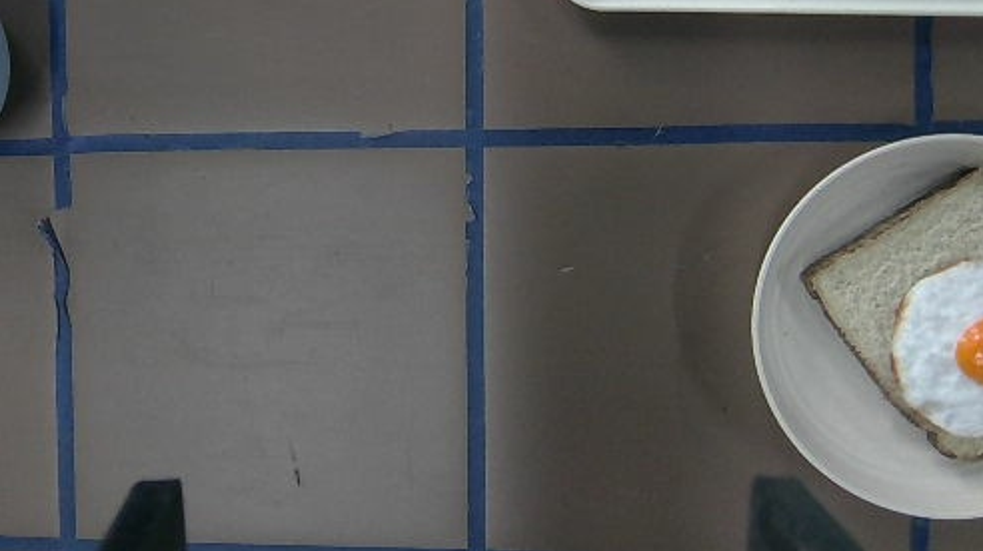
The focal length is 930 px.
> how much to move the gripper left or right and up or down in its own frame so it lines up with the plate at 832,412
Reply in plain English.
You'd move 22.6 centimeters to the right and 11.1 centimeters down.
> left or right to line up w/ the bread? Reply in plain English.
Right for the bread.
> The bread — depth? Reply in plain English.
That's 48.0 centimeters.
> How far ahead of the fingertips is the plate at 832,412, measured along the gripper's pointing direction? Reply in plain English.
Roughly 33.3 centimeters.
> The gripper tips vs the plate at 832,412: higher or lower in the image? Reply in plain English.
The gripper tips are lower in the image.
